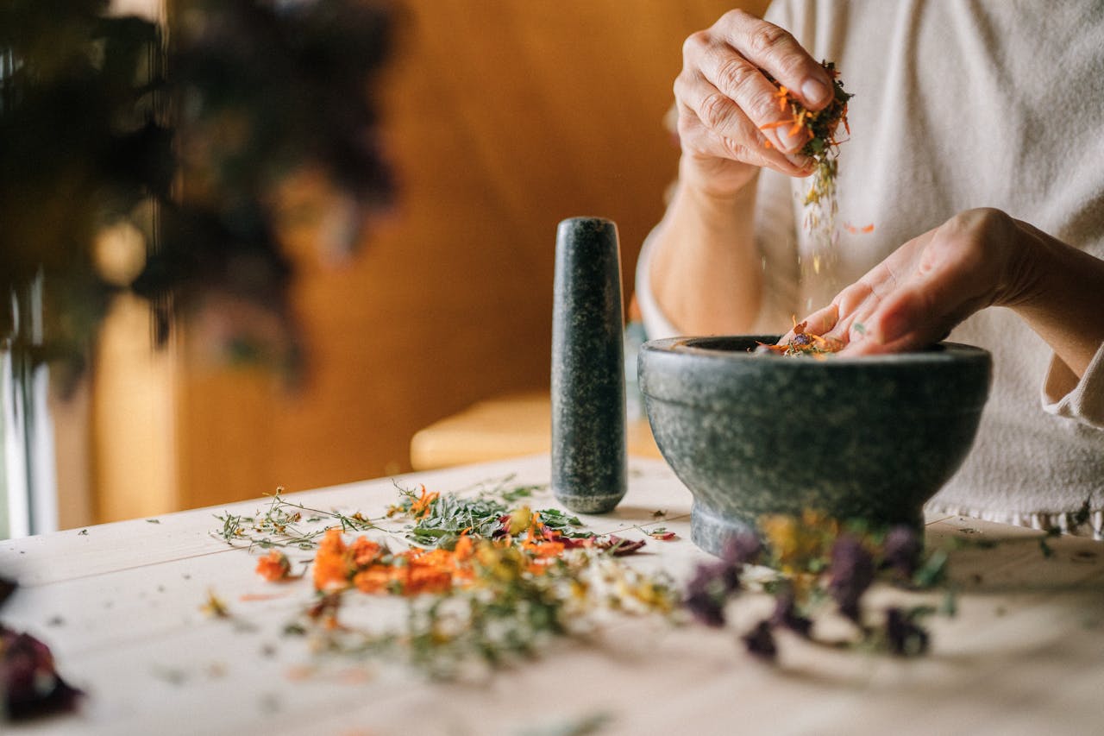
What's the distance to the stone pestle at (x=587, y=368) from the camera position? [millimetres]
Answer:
Around 537 mm.
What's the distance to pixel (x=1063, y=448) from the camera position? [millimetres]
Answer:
Around 637 mm.
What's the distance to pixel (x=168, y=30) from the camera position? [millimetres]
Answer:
Around 292 mm.
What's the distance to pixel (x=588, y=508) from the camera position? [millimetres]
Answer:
Around 540 mm.
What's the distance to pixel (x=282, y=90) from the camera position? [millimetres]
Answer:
Around 309 mm.
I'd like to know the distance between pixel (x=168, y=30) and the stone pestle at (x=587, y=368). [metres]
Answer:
About 0.293 m, straight-line.
